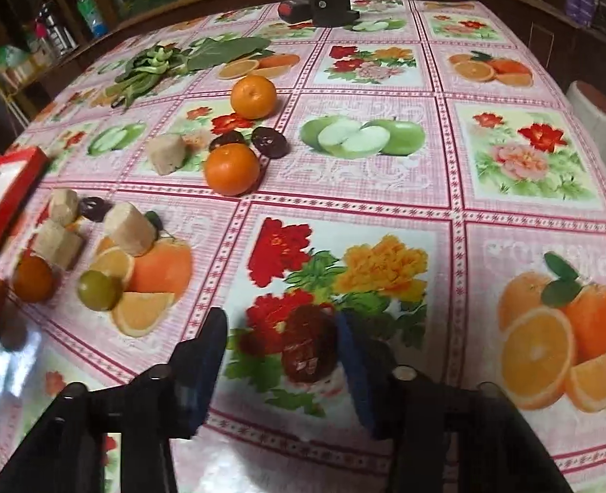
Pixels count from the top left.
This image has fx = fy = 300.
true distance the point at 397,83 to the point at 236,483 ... 29.0 cm
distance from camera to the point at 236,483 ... 9.6 cm
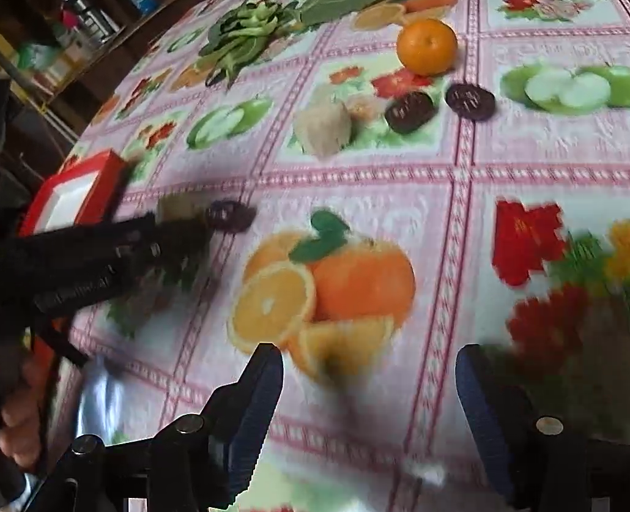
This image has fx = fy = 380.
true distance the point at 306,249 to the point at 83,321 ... 19.7 cm
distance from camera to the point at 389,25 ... 24.5 cm
